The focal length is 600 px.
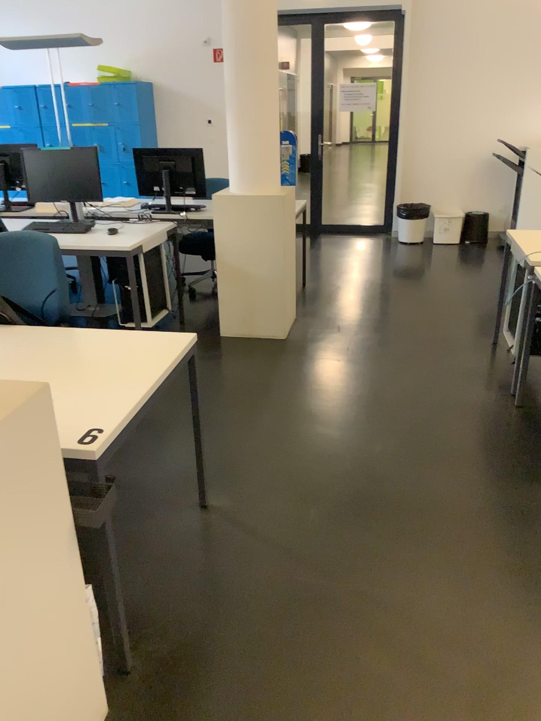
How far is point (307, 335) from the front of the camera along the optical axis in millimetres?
4137

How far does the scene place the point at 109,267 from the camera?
448 cm

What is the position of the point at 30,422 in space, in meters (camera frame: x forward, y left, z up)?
(1.19, 0.47, -0.14)

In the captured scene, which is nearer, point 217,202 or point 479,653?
point 479,653

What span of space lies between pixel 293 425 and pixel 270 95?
6.86ft

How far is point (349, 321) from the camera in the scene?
14.3 ft

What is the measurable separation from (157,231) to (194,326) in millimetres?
740

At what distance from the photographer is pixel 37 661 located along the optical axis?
4.06ft

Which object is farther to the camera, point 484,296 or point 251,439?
point 484,296

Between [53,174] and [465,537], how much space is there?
3.48 m

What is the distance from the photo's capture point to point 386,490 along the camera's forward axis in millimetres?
2459

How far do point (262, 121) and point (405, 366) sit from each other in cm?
175

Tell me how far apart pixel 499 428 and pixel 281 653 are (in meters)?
1.65

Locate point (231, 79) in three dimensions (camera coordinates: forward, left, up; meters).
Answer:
(3.57, 0.23, 1.62)

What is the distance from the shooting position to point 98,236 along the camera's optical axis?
3801 millimetres

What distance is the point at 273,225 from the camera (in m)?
3.83

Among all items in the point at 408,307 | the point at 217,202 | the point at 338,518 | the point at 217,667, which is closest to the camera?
the point at 217,667

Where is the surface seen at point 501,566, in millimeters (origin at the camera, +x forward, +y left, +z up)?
(2029, -783, -720)

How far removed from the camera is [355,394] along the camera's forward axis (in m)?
3.28

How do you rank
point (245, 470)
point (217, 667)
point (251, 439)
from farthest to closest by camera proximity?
1. point (251, 439)
2. point (245, 470)
3. point (217, 667)

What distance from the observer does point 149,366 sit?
186 cm

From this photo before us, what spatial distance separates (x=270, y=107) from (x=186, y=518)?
2622 millimetres

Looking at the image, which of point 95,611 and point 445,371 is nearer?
point 95,611
